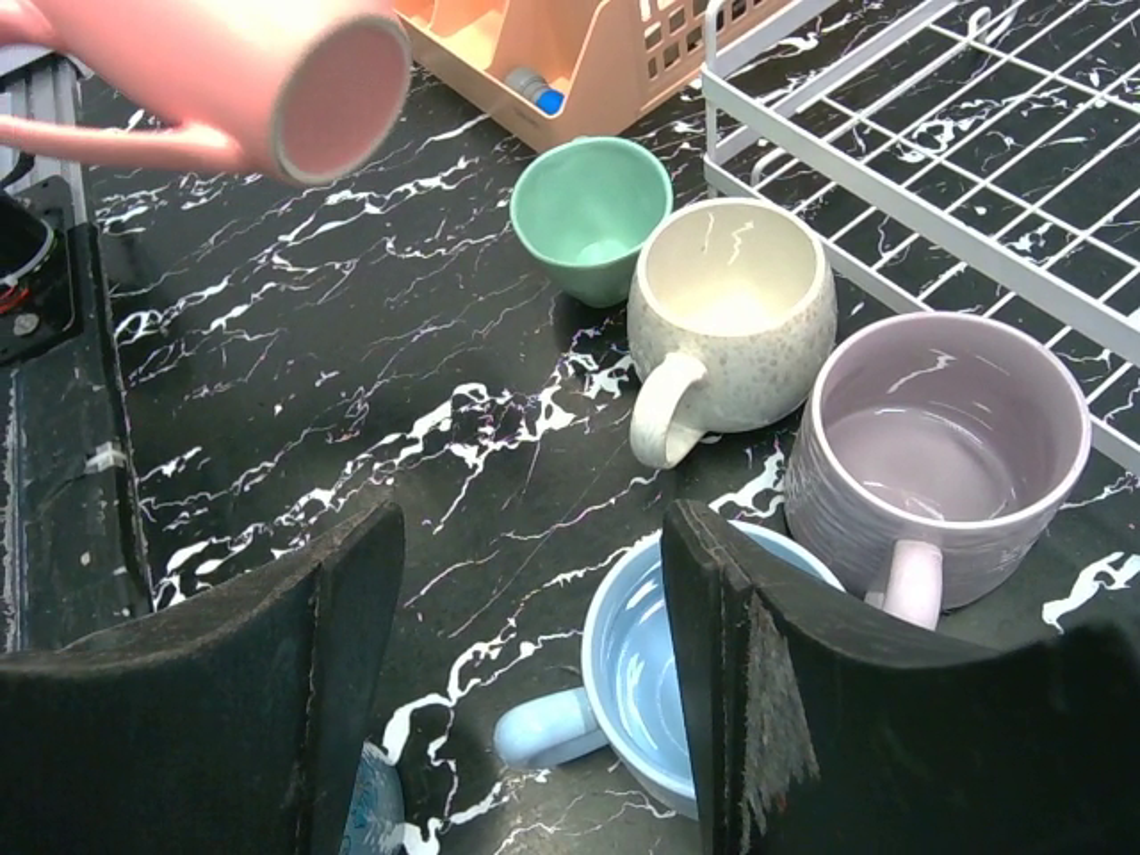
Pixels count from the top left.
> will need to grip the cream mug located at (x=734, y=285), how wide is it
Probably around 3.5 in.
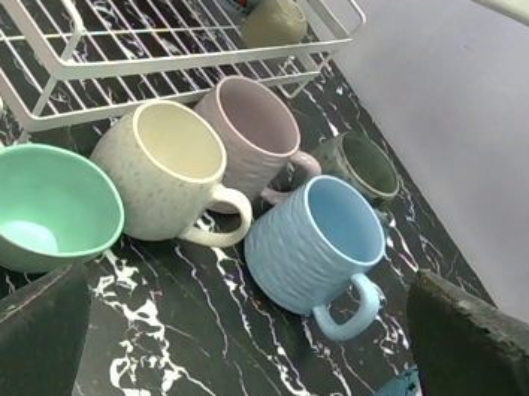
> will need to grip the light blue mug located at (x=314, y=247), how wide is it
Probably around 4.6 in.
